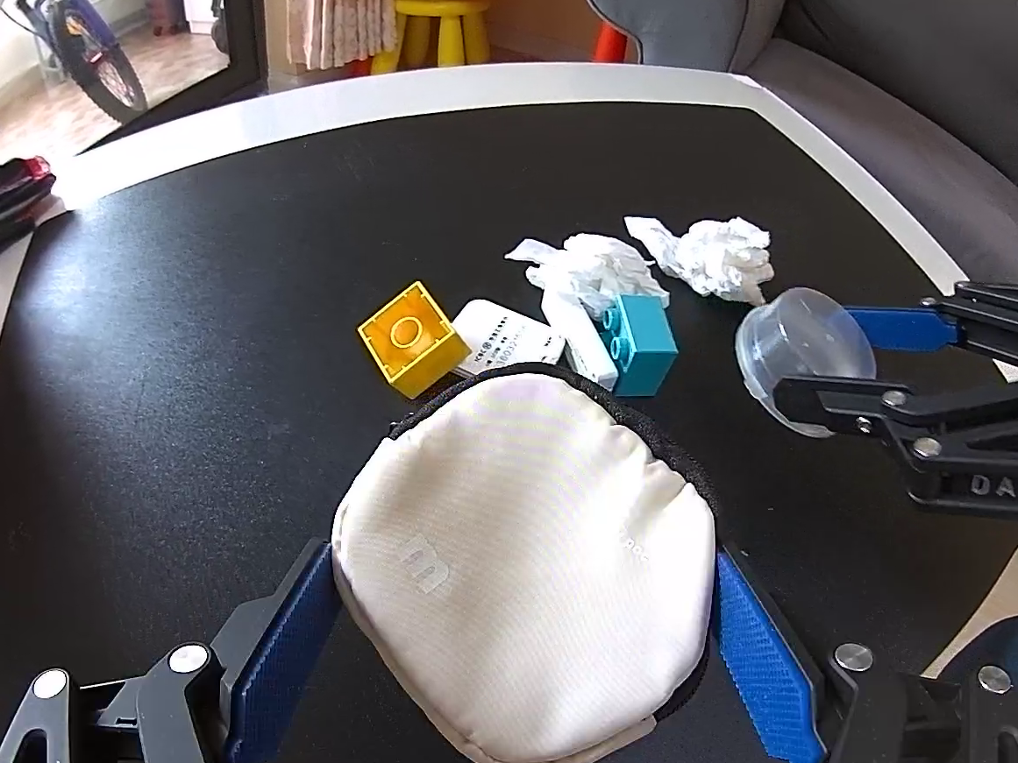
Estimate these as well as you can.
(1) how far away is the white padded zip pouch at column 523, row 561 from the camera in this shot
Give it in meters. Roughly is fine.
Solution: 0.11
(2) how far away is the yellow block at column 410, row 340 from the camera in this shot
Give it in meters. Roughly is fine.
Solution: 0.20
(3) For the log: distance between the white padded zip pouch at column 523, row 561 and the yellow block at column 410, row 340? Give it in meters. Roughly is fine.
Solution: 0.12
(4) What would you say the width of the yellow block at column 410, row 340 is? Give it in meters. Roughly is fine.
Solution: 0.03
